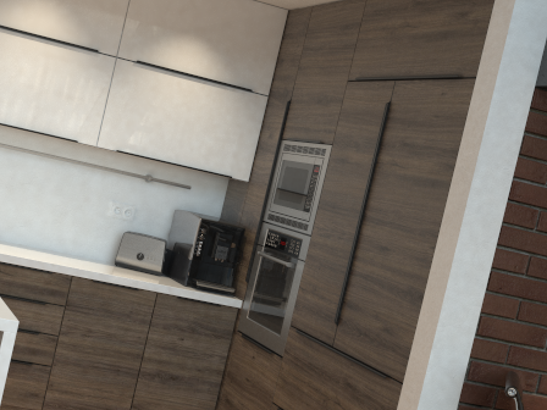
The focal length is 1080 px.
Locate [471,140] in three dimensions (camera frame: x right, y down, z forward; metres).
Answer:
(0.70, -0.23, 3.98)

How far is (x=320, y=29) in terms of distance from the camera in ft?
17.8

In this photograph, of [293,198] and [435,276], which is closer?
[435,276]

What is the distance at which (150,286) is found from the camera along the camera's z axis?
540 cm

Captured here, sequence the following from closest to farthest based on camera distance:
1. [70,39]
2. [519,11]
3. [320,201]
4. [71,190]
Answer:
[519,11] → [320,201] → [70,39] → [71,190]

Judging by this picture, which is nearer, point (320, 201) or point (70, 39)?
point (320, 201)

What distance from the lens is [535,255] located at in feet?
13.4

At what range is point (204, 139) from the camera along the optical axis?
5.73 meters

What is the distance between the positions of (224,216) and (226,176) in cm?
38

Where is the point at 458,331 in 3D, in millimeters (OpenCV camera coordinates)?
(653, 451, 3968)

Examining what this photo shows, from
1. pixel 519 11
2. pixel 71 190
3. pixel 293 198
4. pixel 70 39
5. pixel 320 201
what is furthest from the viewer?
pixel 293 198

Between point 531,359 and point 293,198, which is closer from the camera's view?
point 531,359

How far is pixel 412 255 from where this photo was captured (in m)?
4.19

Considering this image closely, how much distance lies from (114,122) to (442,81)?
6.37 feet

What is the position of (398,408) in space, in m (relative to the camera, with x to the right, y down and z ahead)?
(0.45, 0.74, 4.05)

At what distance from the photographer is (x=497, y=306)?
13.2 ft

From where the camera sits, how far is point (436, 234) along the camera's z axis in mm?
4065

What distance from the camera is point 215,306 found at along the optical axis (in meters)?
5.56

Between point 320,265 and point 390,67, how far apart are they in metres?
0.92

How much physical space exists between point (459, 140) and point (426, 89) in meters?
0.38

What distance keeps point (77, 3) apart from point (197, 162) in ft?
3.42

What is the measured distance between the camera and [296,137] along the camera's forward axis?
5.41 m

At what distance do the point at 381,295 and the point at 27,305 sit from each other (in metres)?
1.83
